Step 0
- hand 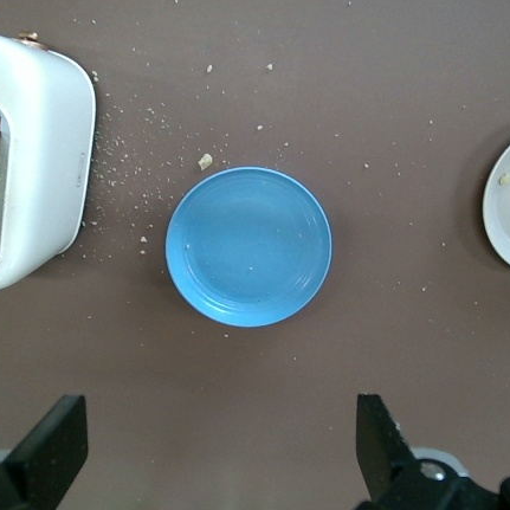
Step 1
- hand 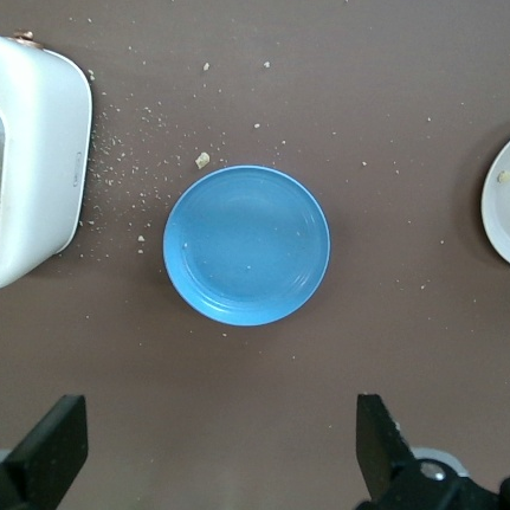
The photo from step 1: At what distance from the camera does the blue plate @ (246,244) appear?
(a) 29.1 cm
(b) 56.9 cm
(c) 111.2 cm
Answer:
(b)
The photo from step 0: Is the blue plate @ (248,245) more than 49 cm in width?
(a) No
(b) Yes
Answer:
(a)
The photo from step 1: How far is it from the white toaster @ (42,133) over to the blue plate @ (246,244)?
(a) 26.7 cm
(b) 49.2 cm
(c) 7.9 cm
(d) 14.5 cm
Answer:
(a)
